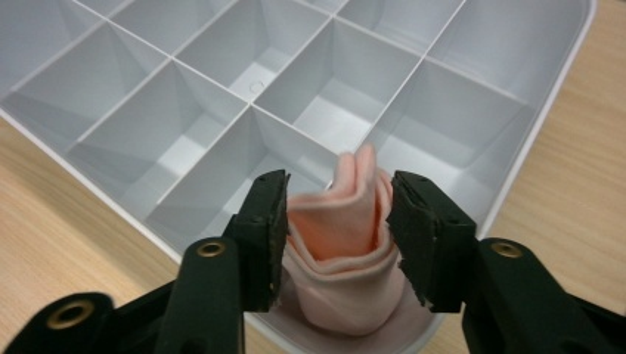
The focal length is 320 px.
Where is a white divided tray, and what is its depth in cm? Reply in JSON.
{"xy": [179, 96], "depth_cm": 20.7}
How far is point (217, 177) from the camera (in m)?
0.180
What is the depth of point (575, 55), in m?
0.143
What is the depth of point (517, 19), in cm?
19.8
